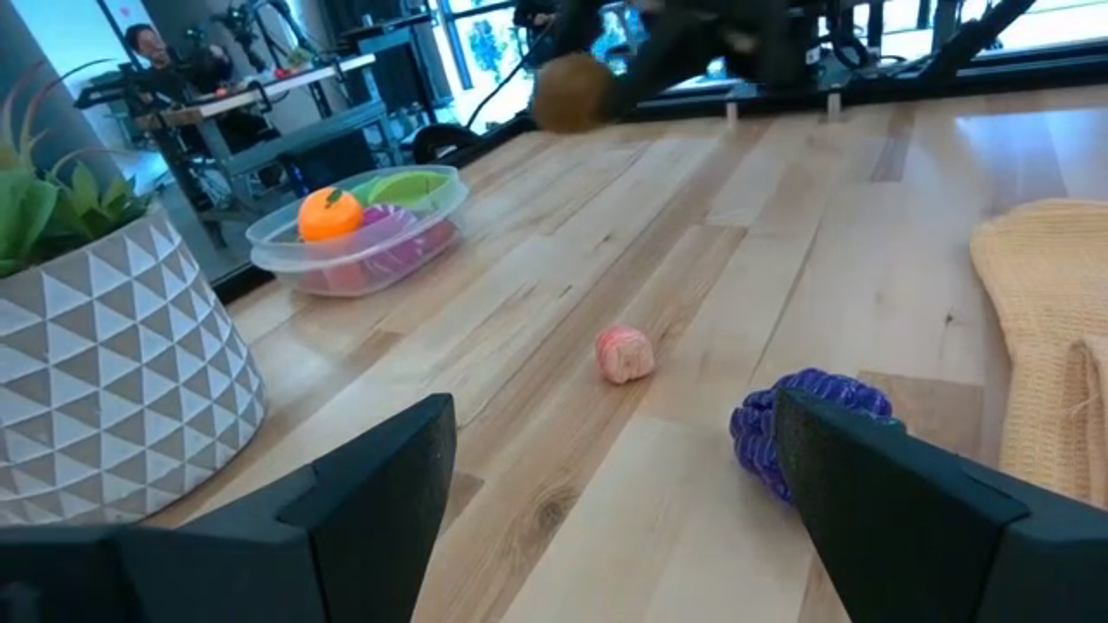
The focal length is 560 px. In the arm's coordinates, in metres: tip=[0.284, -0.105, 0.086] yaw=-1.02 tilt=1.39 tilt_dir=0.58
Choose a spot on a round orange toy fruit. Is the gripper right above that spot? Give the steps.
Round orange toy fruit: at (575, 77)
Where the gripper would land: below the picture
Error right in the picture ≈ 0.003 m
Error up in the picture ≈ 0.276 m
Picture right, in the arm's axes = (cos(yaw), sin(yaw)) = (cos(-1.02), sin(-1.02)) = (0.523, -0.852)
Picture up, in the arm's axes = (-sin(yaw), cos(yaw)) = (0.852, 0.523)
Move = error right · picture right + error up · picture up = 0.003 · (0.523, -0.852) + 0.276 · (0.852, 0.523) = (0.237, 0.142) m
Goal = tip + move = (0.284, -0.105) + (0.237, 0.142) = (0.521, 0.037) m
Length of the move = √(0.237² + 0.142²) = 0.276 m
Lined up (within 0.02 m)? 0.276 ≥ 0.02, so no
